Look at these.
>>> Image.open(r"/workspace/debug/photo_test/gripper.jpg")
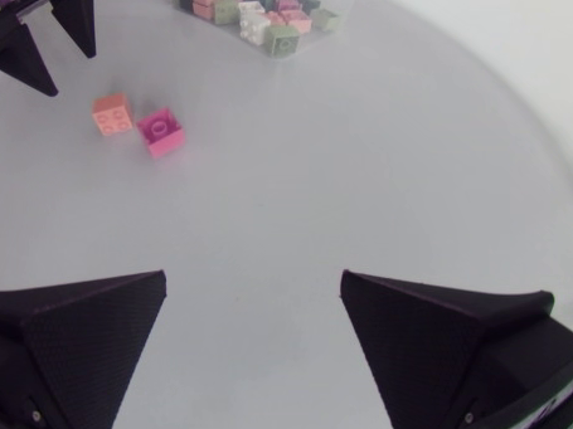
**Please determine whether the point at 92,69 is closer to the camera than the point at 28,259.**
No.

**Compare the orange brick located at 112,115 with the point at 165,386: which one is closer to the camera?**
point at 165,386

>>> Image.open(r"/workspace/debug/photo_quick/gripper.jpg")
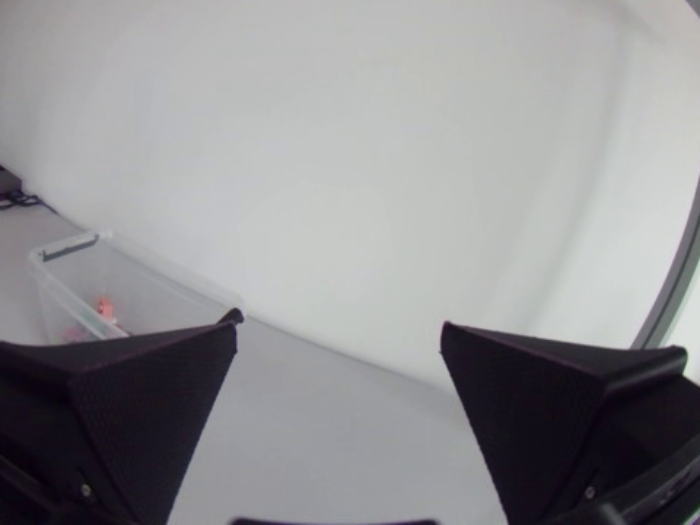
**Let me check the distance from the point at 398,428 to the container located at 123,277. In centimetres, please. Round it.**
55

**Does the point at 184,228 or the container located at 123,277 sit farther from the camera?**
point at 184,228

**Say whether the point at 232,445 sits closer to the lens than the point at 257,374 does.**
Yes.

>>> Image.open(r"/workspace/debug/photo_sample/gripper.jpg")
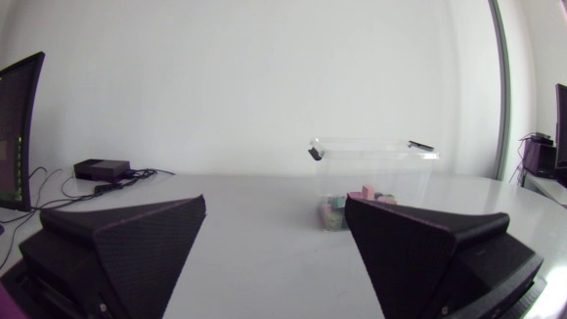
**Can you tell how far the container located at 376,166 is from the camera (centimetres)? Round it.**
40

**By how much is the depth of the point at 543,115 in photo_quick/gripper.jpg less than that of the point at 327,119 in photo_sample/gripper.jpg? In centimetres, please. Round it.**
23

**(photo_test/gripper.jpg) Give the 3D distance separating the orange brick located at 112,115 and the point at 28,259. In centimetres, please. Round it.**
15

